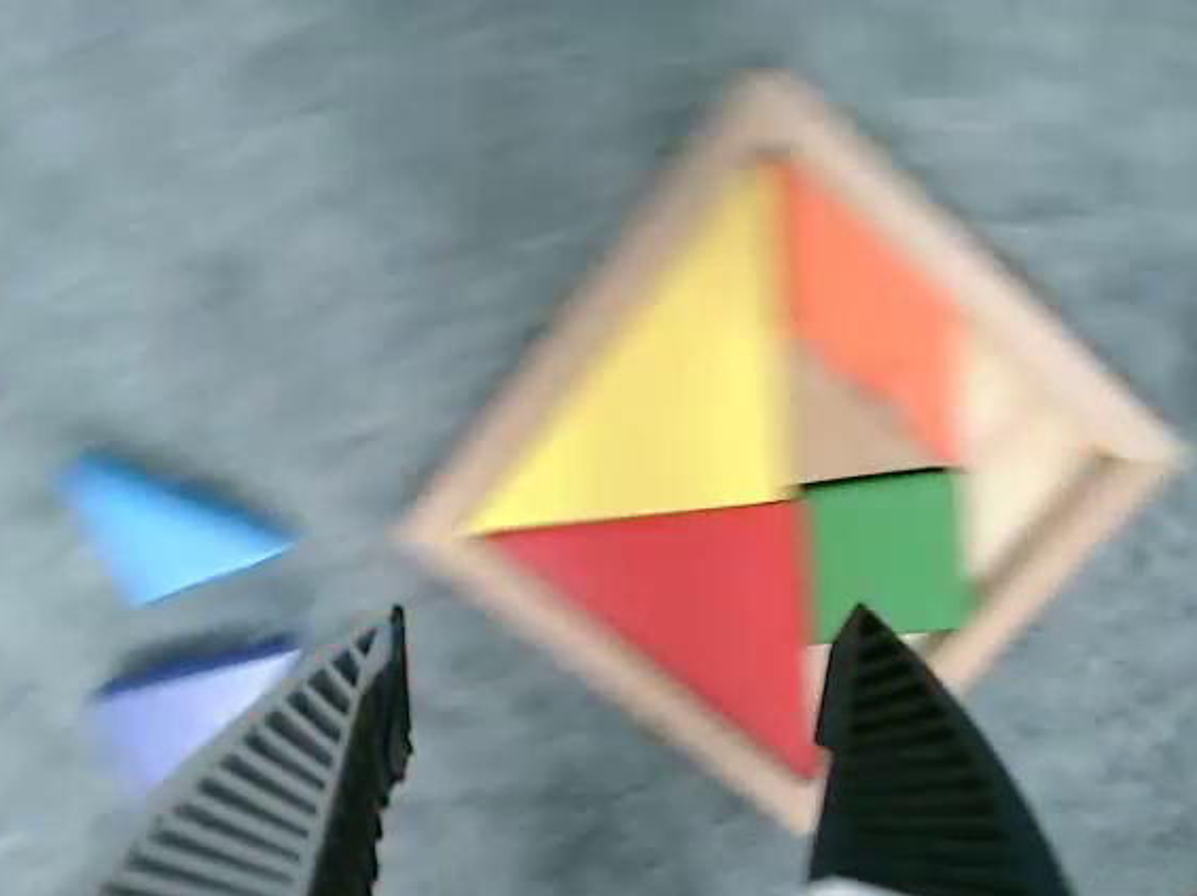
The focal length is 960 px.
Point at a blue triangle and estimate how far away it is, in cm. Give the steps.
Location: (164, 539)
Edges: (141, 603), (187, 489)
Size in the image = sqrt((187 - 141)^2 + (603 - 489)^2) = 123 px
True size: about 2.8 cm
Depth = focal length * true size / size in the image = 960 * 2.8 / 123 = 21.9 cm
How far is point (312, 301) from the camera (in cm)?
20.4
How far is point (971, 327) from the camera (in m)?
0.19
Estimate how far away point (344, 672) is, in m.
0.11
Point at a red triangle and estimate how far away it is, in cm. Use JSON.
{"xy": [700, 592], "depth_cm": 20.8}
